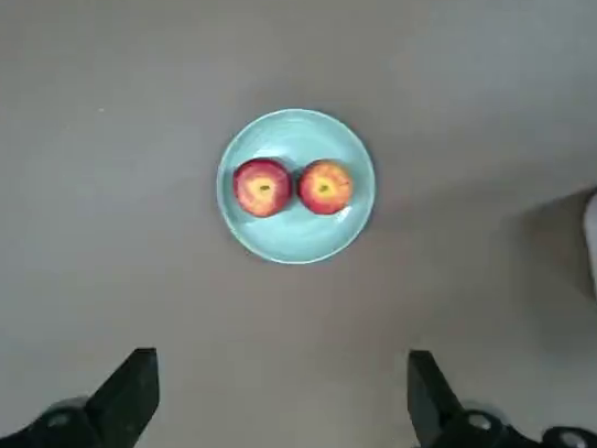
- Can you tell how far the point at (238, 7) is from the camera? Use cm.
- Depth: 53.8 centimeters.
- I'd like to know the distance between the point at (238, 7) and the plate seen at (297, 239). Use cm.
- Roughly 30.8 centimeters.
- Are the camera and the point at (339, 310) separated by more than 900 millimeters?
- nope
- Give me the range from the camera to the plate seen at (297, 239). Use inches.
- Maybe 22.5 inches.
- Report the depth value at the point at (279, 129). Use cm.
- I'd say 54.8 centimeters.
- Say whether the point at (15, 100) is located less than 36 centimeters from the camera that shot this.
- nope
